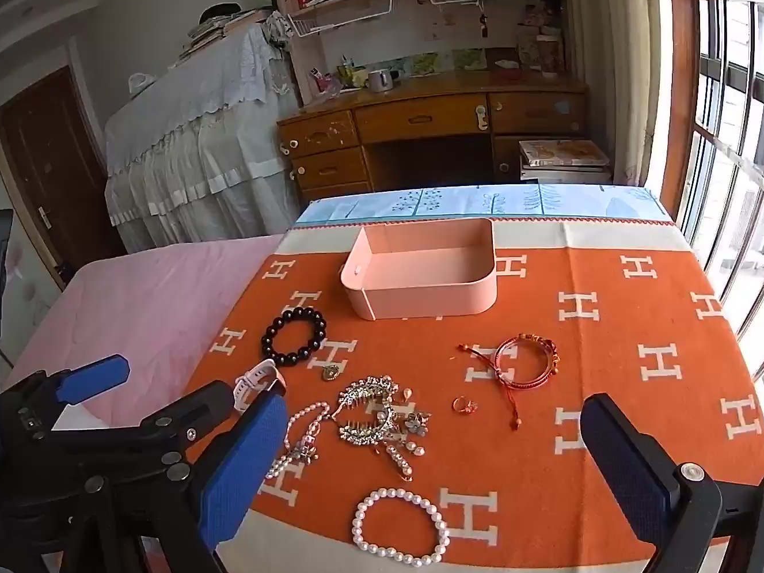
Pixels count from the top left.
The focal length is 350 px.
Input: how wide would u say the empty pink tray is
I need it in metres.
Output: 0.189
Input: Please report the distance between the lens and the empty pink tray. I need it in metres.
Output: 0.369
Input: Along the viewing direction, how far away is the crystal hair comb (metres)?
Output: 0.323
